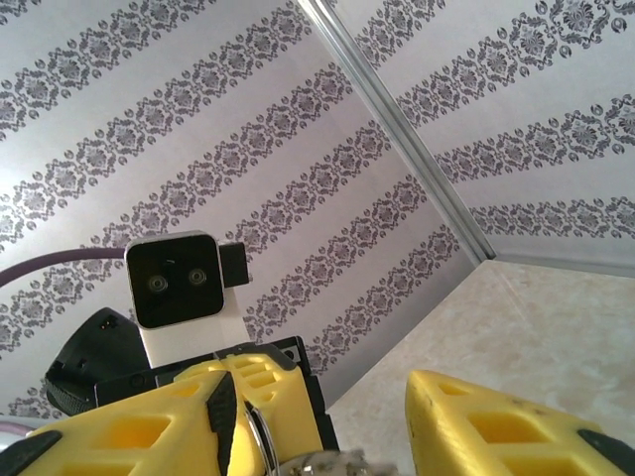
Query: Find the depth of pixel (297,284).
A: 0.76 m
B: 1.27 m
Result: A
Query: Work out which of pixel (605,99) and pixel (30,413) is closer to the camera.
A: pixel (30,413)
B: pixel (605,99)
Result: B
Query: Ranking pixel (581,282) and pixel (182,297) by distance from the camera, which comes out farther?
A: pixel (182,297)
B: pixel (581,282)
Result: B
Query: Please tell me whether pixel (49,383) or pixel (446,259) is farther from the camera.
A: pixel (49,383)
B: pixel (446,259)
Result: B
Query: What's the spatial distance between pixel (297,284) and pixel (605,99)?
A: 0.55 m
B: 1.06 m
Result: A
